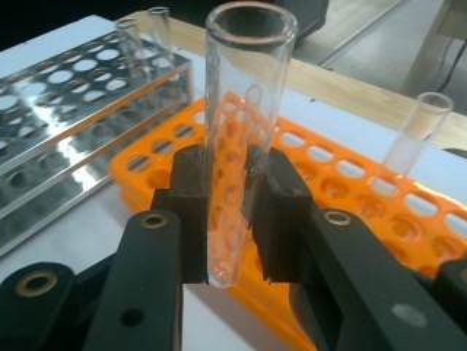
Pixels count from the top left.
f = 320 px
[INFO] the test tube at (432,107)_width: 1.4 centimetres.
[INFO] real length of the test tube at (432,107): 6.8 centimetres.
[INFO] the test tube at (432,107) distance to camera: 14.7 centimetres.
